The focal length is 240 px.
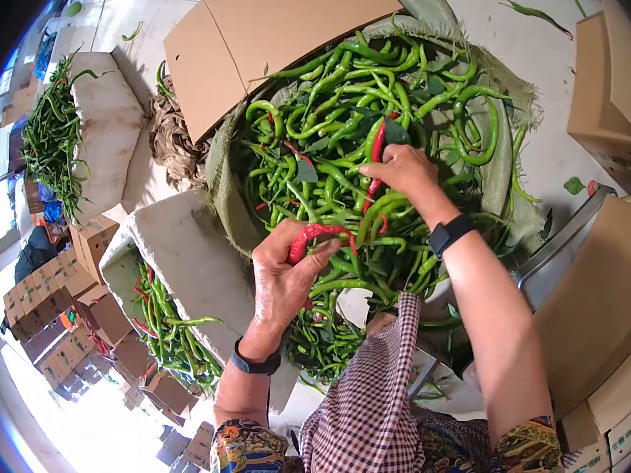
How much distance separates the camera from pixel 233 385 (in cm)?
26.7

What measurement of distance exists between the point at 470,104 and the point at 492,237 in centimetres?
27.1

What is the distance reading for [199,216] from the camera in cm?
51.7

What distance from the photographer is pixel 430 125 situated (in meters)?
0.372

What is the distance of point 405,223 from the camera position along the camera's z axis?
379 millimetres

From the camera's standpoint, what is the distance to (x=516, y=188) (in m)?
0.343

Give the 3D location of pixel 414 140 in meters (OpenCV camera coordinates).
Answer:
(0.164, -0.164, 0.363)

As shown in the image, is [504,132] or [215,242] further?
[215,242]

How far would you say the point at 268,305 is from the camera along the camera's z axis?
0.246 meters

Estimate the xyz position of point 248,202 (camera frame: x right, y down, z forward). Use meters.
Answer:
(-0.141, -0.072, 0.495)

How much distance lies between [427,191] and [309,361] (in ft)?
1.941

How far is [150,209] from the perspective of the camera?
1.492ft

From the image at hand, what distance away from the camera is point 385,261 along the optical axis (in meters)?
0.422

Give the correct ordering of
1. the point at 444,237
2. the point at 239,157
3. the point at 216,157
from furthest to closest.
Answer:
the point at 239,157
the point at 216,157
the point at 444,237

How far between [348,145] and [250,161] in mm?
205

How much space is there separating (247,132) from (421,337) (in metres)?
0.631

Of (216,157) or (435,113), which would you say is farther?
(216,157)

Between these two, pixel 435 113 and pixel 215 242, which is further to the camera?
pixel 215 242

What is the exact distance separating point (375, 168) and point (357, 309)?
375mm

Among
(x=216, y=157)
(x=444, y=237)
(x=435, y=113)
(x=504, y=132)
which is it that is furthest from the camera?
(x=216, y=157)

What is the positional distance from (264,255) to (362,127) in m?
0.270

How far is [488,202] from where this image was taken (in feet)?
1.138

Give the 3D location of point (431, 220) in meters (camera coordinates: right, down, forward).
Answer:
(0.132, -0.018, 0.253)
